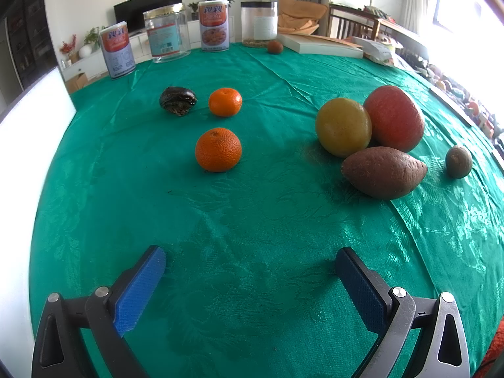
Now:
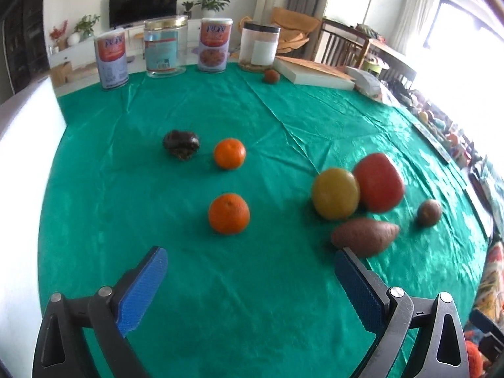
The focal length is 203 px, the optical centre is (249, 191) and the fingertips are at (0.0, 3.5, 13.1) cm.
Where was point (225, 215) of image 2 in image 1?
[210, 146]
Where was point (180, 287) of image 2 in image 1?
[158, 231]
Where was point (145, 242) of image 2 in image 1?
[131, 190]
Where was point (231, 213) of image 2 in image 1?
[217, 143]
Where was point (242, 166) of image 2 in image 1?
[239, 113]
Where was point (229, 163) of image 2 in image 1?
[224, 109]
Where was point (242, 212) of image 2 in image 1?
[232, 143]
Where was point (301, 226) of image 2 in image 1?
[307, 164]
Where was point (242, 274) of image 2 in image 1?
[232, 215]
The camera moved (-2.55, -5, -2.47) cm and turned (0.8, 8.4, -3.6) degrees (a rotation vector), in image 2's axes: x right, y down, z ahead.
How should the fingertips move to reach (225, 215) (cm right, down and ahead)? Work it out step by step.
Same point in image 1: (210, 146)
Lens distortion: small
With the camera's turn undone = (210, 146) rotated by (-0.8, -8.4, 3.6) degrees = (181, 144)
Shift in y = 144 − 215 = -71 px
Pixels from centre = 144 − 191 = -47 px
Depth = (focal length × move down − pixels from centre × move ahead) / shift = (203 × (-5) − (-47) × (-2.47)) / (-71) = (-1015 − 116.09) / (-71) = -1131.09 / (-71) = 15.9 cm
Right of the camera = (x − centre x) × depth / focal length = (225 − 249) × 15.9 / 203 = -1.9 cm
Down from the camera = (y − centre y) × depth / focal length = (215 − 191) × 15.9 / 203 = 1.9 cm
Offset = (right, down, depth) − fingertips = (-1.9, 1.9, 15.9) − (0.0, 3.5, 13.1) = (-1.9, -1.6, 2.8) cm
Between the fingers? no
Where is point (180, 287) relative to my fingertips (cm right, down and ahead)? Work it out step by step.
Same point in image 1: (158, 231)
Lens distortion: large, but it has little effect on this depth
With the camera's turn undone = (158, 231) rotated by (-0.8, -8.4, 3.6) degrees = (116, 230)
Shift in x = 116 − 180 = -64 px
Pixels from centre = 116 − 249 = -133 px
Depth = (focal length × move right − pixels from centre × move ahead) / shift = (203 × (-2.55) − (-133) × (-2.47)) / (-64) = (-517.65 − 328.51) / (-64) = -846.16 / (-64) = 13.2 cm
Right of the camera ≈ -5.2 cm
Down from the camera ≈ 7.1 cm
Offset = (right, down, depth) − fingertips = (-5.2, 7.1, 13.2) − (0.0, 3.5, 13.1) = (-5.2, 3.6, 0.1) cm
Between the fingers? no
